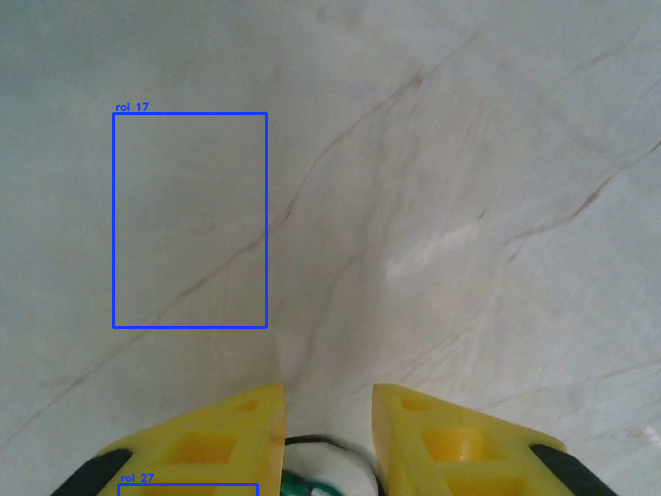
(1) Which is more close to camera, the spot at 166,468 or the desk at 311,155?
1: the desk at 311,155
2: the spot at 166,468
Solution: 2
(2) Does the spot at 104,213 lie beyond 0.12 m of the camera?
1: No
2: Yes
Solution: 1
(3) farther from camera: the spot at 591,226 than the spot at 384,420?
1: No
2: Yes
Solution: 2
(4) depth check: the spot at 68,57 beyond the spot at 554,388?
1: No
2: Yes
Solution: 1
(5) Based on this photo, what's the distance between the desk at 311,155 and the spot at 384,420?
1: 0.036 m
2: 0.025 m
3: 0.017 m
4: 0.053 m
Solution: 4
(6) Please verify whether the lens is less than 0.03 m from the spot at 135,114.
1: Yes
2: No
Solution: 2
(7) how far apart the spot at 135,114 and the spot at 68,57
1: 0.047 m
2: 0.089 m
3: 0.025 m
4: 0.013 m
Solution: 4
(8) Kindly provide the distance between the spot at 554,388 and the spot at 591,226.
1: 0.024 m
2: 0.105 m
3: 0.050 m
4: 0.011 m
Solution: 3
